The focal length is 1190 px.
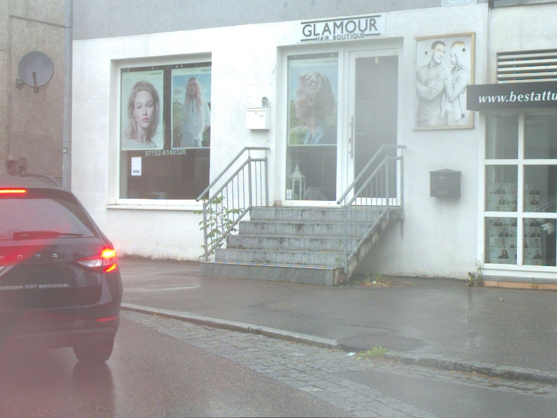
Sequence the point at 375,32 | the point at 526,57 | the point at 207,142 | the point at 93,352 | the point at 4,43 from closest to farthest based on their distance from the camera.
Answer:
the point at 93,352, the point at 526,57, the point at 375,32, the point at 207,142, the point at 4,43

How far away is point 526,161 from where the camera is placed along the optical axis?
15153 mm

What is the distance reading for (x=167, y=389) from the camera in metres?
8.47

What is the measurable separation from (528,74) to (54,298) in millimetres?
9535

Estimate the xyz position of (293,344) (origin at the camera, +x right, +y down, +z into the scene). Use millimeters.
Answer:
(132, 1205, 10702)

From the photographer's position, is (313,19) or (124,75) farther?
(124,75)

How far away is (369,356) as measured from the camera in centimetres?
1011

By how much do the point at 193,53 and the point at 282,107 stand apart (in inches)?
76.4

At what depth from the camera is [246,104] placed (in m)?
18.0

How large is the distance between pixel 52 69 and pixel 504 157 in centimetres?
993

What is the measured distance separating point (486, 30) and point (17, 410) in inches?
385

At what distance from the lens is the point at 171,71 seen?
63.3ft

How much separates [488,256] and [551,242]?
87 cm

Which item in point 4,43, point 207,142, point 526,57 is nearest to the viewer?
point 526,57

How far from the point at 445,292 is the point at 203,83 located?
5391mm

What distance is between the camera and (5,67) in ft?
72.2

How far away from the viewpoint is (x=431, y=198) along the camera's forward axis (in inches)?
640

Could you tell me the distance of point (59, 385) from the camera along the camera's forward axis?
817 cm

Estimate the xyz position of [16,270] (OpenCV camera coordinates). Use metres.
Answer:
(-1.79, 0.42, 8.12)

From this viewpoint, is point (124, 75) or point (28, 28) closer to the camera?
point (124, 75)

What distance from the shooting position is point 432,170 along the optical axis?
16.2 m

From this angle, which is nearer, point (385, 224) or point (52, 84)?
point (385, 224)

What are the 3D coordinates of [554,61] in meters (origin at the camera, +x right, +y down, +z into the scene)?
(3.57, -1.90, 15.49)
